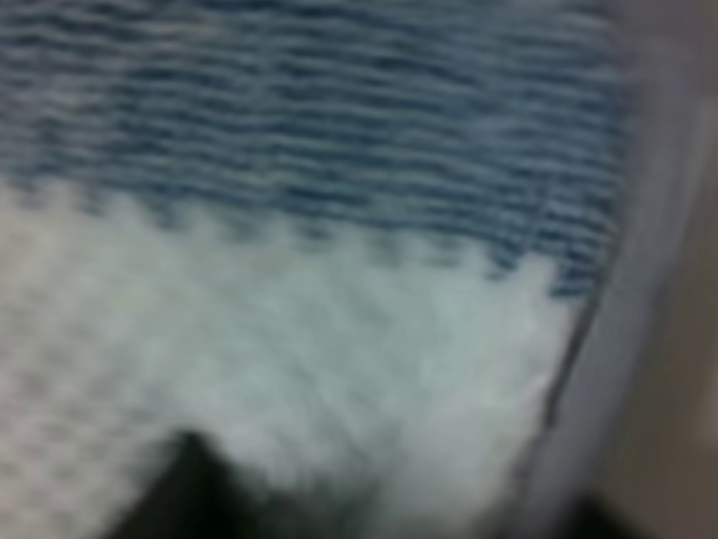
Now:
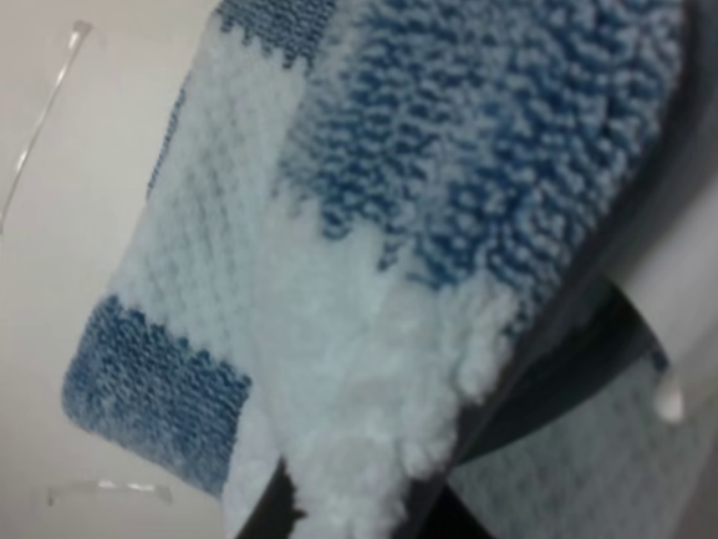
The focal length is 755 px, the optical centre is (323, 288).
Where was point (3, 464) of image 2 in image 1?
out of view
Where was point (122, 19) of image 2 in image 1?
out of view
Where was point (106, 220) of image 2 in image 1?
out of view
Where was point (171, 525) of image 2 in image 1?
out of view
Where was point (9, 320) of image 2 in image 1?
out of view
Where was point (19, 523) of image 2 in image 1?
out of view
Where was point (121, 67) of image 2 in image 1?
out of view
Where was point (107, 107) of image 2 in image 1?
out of view
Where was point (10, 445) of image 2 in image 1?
out of view
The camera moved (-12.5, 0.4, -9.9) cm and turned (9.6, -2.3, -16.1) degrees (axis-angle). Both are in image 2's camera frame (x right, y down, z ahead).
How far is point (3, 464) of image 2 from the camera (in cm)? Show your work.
Match in image 1: out of view, so can't triangulate
Estimated depth ~ 28.6 cm
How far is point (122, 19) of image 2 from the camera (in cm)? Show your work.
Match in image 1: out of view, so can't triangulate
Estimated depth ~ 26.5 cm
